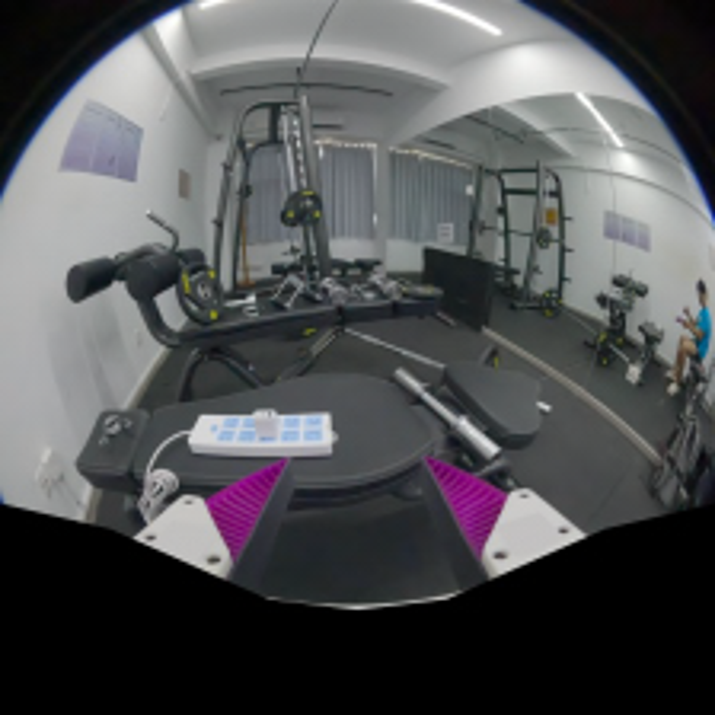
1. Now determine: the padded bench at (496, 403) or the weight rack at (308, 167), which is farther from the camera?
weight rack
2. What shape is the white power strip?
A long rectangle
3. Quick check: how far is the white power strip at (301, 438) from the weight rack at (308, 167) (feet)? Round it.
7
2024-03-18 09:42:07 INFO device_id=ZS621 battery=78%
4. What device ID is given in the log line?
ZS621
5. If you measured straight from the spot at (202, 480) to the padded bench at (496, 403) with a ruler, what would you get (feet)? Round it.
2
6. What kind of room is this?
It is a small indoor gym with exercise equipment and a mirrored wall.
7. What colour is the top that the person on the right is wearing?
The person's top is blue.
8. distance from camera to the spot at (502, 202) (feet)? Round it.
14
